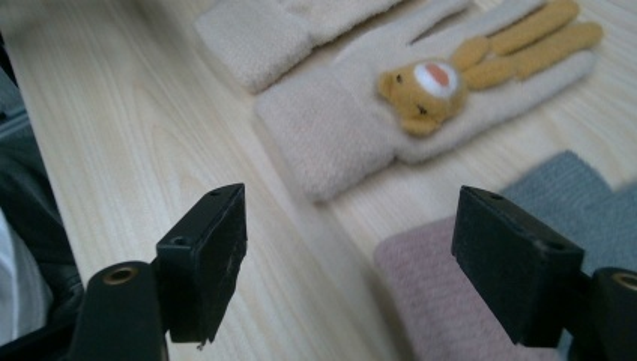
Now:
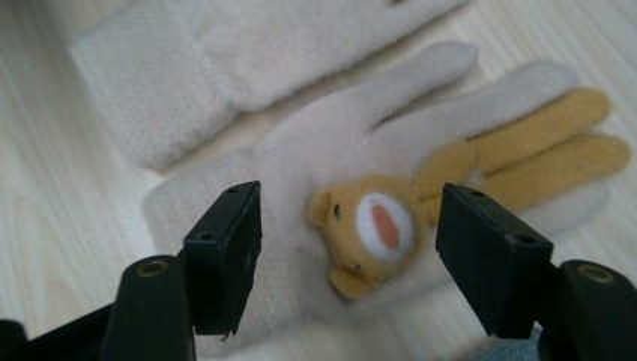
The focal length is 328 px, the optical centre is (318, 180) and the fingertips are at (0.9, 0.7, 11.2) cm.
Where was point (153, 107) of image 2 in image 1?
[256, 44]
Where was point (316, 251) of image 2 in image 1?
[386, 116]
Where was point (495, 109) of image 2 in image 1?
[496, 18]
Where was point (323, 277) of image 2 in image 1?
[396, 132]
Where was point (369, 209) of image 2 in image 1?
[424, 66]
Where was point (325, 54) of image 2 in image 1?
[370, 0]
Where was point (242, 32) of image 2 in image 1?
out of view
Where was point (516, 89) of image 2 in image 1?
[508, 6]
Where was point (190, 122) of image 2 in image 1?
[283, 49]
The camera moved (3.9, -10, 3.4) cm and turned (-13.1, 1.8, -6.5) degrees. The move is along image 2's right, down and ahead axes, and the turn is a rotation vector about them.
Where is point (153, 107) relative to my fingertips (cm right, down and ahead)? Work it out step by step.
In image 1: (256, 44)
Lens distortion: small
With the camera's turn undone = (256, 44) rotated by (13.1, -1.8, 6.5) degrees = (259, -64)
Parallax in y = -64 - 107 = -171 px
Pixels from centre = -64 - 180 = -244 px
Depth = (focal length × move down - pixels from centre × move ahead) / parallax = (328 × (-10) - (-244) × 3.4) / (-171) = (-3280 - (-829.6)) / (-171) = -2450.4 / (-171) = 14.3 cm
Right of the camera = (x - centre x) × depth / focal length = (153 - 318) × 14.3 / 328 = -7.2 cm
Down from the camera = (y - centre y) × depth / focal length = (107 - 180) × 14.3 / 328 = -3.2 cm
From the fingertips = (right, down, depth) - fingertips = (-7.2, -3.2, 14.3) - (0.9, 0.7, 11.2) = (-8.1, -3.9, 3.1) cm
Between the fingers? no
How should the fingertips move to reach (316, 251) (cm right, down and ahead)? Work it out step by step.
In image 1: (386, 116)
Lens distortion: small
With the camera's turn undone = (386, 116) rotated by (13.1, -1.8, 6.5) degrees = (391, 42)
Parallax in y = 42 - 251 = -209 px
Pixels from centre = 42 - 180 = -138 px
Depth = (focal length × move down - pixels from centre × move ahead) / parallax = (328 × (-10) - (-138) × 3.4) / (-209) = (-3280 - (-469.2)) / (-209) = -2810.8 / (-209) = 13.4 cm
Right of the camera = (x - centre x) × depth / focal length = (316 - 318) × 13.4 / 328 = -0.1 cm
Down from the camera = (y - centre y) × depth / focal length = (251 - 180) × 13.4 / 328 = 2.9 cm
From the fingertips = (right, down, depth) - fingertips = (-0.1, 2.9, 13.4) - (0.9, 0.7, 11.2) = (-1.0, 2.2, 2.2) cm
Between the fingers? no
